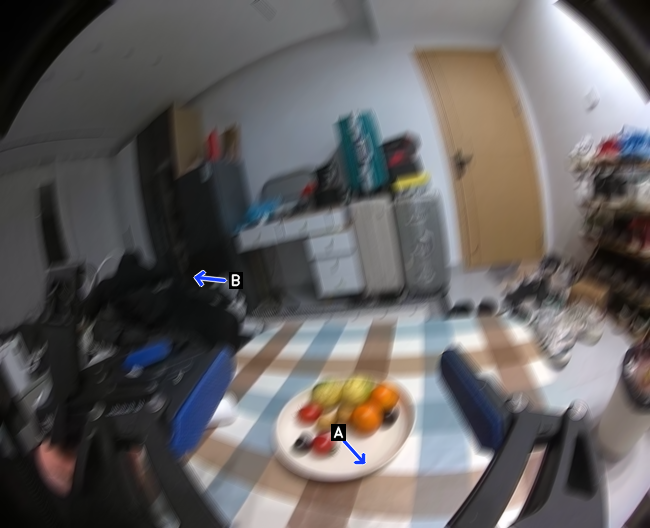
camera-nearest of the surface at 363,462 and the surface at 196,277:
the surface at 363,462
